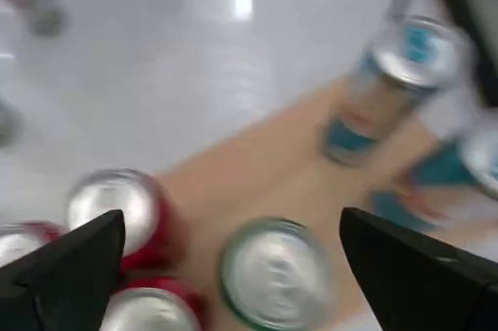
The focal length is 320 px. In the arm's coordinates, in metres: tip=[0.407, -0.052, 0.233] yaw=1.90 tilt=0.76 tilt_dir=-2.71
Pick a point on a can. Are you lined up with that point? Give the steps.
Can: at (274, 274)
Where the gripper would land if it went straight down: (234, 259)
Error right in the picture ≈ 0.020 m
Error up in the picture ≈ -0.009 m
Picture right, in the arm's axes = (cos(yaw), sin(yaw)) = (cos(1.90), sin(1.90)) = (-0.323, 0.946)
Picture up, in the arm's axes = (-sin(yaw), cos(yaw)) = (-0.946, -0.323)
Move = error right × picture right + error up × picture up = 0.020 × (-0.323, 0.946) + (-0.009) × (-0.946, -0.323) = (0.002, 0.022) m
New position = tip + move = (0.407, -0.052) + (0.002, 0.022) = (0.409, -0.030) m
Length of the move = √(0.002² + 0.022²) = 0.022 m
Lined up (within 0.02 m)? 0.022 ≥ 0.02, so no
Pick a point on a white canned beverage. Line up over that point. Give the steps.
White canned beverage: at (456, 188)
Where the gripper would land if it went straight down: (234, 259)
Error right in the picture ≈ 0.131 m
Error up in the picture ≈ 0.039 m
Picture right, in the arm's axes = (cos(yaw), sin(yaw)) = (cos(1.90), sin(1.90)) = (-0.323, 0.946)
Picture up, in the arm's axes = (-sin(yaw), cos(yaw)) = (-0.946, -0.323)
Move = error right × picture right + error up × picture up = 0.131 × (-0.323, 0.946) + 0.039 × (-0.946, -0.323) = (-0.079, 0.111) m
New position = tip + move = (0.407, -0.052) + (-0.079, 0.111) = (0.328, 0.059) m
Length of the move = √((-0.079)² + 0.111²) = 0.136 m
Lined up before moving (within 0.02 m)? 0.136 ≥ 0.02, so no
